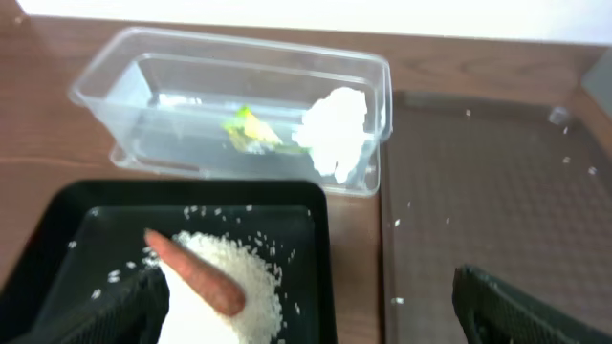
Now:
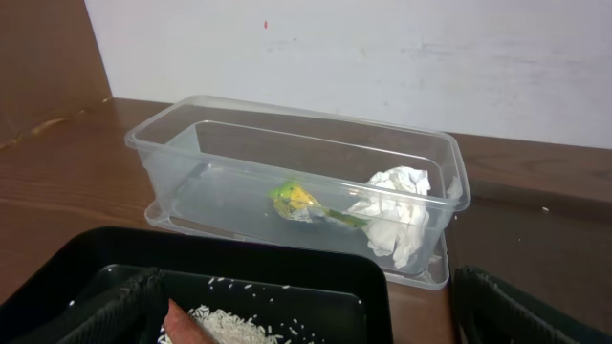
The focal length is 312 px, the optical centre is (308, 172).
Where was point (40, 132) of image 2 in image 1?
out of view
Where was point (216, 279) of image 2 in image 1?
[190, 208]
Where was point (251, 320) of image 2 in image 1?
[224, 237]
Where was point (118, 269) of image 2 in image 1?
[103, 212]
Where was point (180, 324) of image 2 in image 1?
[168, 250]
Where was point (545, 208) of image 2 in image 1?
[468, 112]
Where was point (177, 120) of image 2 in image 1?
[116, 60]
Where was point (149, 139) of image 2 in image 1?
[94, 91]
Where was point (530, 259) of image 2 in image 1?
[446, 160]
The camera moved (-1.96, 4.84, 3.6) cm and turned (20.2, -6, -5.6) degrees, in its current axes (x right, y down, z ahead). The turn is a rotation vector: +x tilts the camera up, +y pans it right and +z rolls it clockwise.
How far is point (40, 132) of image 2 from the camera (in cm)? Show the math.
In image 1: out of view, so can't triangulate
Depth: about 52.9 cm
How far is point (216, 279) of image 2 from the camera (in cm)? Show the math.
In image 1: (190, 208)
Lens distortion: small
Without the rotation = (190, 208) rotated by (-20.2, 6, 5.6) degrees = (208, 314)
Shift in y = 314 - 279 = 35 px
Pixels from centre = 314 - 172 = 142 px
Depth = (focal length * move down - pixels from centre * move ahead) / shift = (312 * 4.84 - 142 * 3.6) / 35 = (1510.08 - 511.2) / 35 = 998.88 / 35 = 28.5 cm
